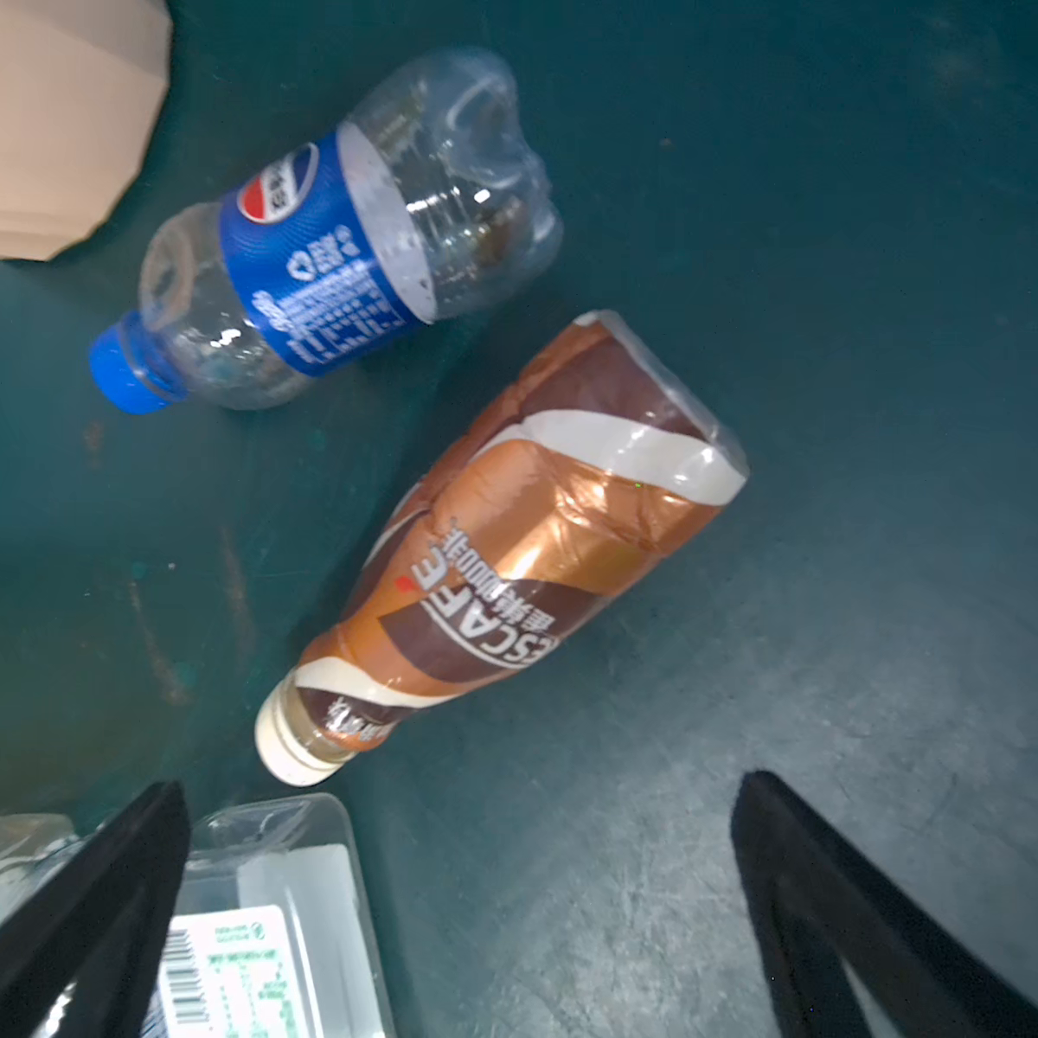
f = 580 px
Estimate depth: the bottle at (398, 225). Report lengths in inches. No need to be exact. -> Close to 6 in.
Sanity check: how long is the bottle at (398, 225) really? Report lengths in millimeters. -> It measures roughly 152 mm.
